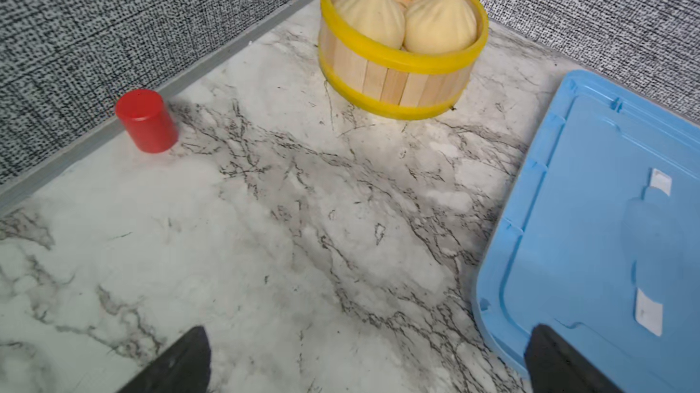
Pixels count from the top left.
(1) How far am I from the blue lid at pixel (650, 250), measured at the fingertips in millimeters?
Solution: Roughly 294 mm.
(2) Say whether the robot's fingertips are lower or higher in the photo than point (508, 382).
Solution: Higher.
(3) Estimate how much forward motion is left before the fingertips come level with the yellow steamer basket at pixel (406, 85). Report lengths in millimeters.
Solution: Roughly 216 mm.
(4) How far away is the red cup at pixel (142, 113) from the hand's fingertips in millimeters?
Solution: Roughly 216 mm.
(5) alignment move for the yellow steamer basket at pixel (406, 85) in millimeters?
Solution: 38 mm to the right / 16 mm up.
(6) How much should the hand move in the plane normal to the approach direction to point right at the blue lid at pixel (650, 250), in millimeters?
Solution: 238 mm to the right / 95 mm down.
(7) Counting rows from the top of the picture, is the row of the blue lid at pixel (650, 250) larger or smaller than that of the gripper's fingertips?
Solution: Smaller.
